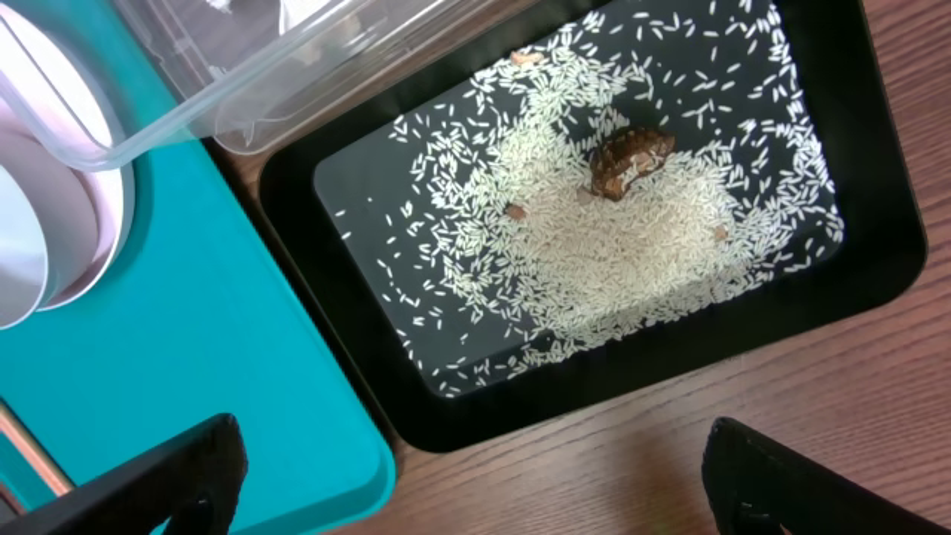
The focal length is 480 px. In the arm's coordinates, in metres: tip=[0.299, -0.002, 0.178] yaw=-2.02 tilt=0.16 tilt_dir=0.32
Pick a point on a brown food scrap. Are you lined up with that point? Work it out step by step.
Brown food scrap: pixel (639, 147)
Spot straight below the gripper: (509, 226)
Offset right in the image ≈ 0.060 m
Offset up in the image ≈ 0.046 m
Image right, in the arm's axes = (cos(yaw), sin(yaw)) = (cos(-2.02), sin(-2.02)) = (-0.434, -0.901)
Image up, in the arm's axes = (-sin(yaw), cos(yaw)) = (0.901, -0.434)
Move = offset right × image right + offset up × image up = 0.060 × (-0.434, -0.901) + 0.046 × (0.901, -0.434) = (0.015, -0.074) m
Goal = tip + move = (0.299, -0.002) + (0.015, -0.074) = (0.314, -0.076) m
Distance to move = √(0.015² + (-0.074)²) = 0.076 m
Lined up (within 0.02 m)? 0.076 ≥ 0.02, so no
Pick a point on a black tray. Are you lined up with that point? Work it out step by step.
Black tray: pixel (859, 280)
Spot straight below the gripper: (509, 226)
Offset right in the image ≈ 0.175 m
Offset up in the image ≈ -0.017 m
Image right, in the arm's axes = (cos(yaw), sin(yaw)) = (cos(-2.02), sin(-2.02)) = (-0.434, -0.901)
Image up, in the arm's axes = (-sin(yaw), cos(yaw)) = (0.901, -0.434)
Move = offset right × image right + offset up × image up = 0.175 × (-0.434, -0.901) + (-0.017) × (0.901, -0.434) = (-0.091, -0.150) m
Goal = tip + move = (0.299, -0.002) + (-0.091, -0.150) = (0.208, -0.152) m
Distance to move = √((-0.091)² + (-0.150)²) = 0.175 m
Lined up (within 0.02 m)? 0.175 ≥ 0.02, so no
